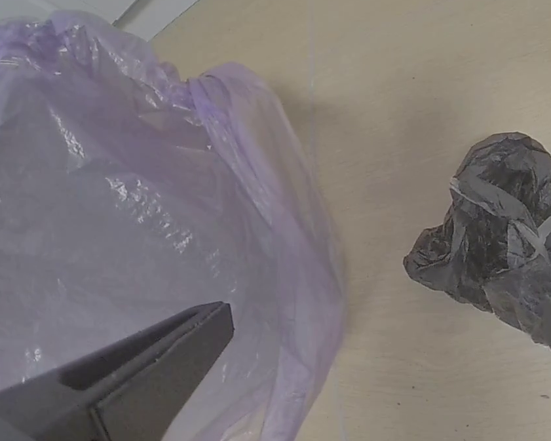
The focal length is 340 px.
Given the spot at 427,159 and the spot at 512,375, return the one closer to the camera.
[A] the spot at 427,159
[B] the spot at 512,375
B
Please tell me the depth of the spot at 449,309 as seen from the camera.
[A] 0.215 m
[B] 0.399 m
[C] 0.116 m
A
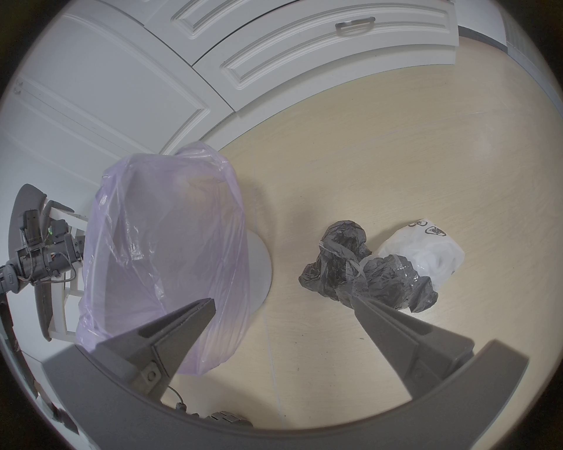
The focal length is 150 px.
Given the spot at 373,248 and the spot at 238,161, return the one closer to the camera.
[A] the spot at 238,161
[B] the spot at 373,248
B
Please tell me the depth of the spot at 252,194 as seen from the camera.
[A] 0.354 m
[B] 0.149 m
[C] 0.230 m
A
